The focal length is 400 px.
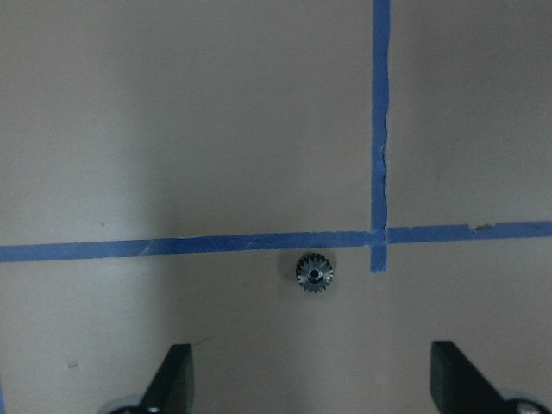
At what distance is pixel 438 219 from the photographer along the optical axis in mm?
241

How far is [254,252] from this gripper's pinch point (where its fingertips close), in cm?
9.0

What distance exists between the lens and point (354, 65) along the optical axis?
0.226 metres

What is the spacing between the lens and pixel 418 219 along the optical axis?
0.788ft

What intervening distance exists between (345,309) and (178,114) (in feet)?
0.504

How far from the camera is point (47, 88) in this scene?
0.224 metres

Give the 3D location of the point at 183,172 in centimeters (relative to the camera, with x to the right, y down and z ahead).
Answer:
(-5.5, -2.1, 23.3)

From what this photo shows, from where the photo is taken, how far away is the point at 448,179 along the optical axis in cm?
23.7

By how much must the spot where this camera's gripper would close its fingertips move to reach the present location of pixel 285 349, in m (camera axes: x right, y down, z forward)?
(-0.008, 0.031, 0.090)

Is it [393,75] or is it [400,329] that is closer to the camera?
[393,75]

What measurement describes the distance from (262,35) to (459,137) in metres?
0.127

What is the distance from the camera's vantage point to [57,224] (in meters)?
0.235

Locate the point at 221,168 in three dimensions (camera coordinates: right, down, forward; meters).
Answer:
(-0.033, -0.023, 0.233)

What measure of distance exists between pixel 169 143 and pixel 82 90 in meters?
0.056

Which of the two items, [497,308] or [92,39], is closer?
[92,39]

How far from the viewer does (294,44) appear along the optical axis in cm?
22.4

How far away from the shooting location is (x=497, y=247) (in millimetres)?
244

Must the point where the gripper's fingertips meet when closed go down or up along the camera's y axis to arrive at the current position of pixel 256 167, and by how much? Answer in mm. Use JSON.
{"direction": "up", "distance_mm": 81}

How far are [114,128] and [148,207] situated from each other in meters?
0.049

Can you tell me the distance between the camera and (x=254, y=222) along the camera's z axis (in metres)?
0.238

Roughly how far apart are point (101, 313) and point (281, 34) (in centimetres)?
19.6

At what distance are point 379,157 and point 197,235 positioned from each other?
0.382 feet

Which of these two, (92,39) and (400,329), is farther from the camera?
(400,329)

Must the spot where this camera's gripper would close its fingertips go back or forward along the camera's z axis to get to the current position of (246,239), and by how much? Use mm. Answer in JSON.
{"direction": "forward", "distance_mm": 79}

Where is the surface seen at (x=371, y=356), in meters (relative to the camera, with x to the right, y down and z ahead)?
(0.059, 0.094, 0.253)
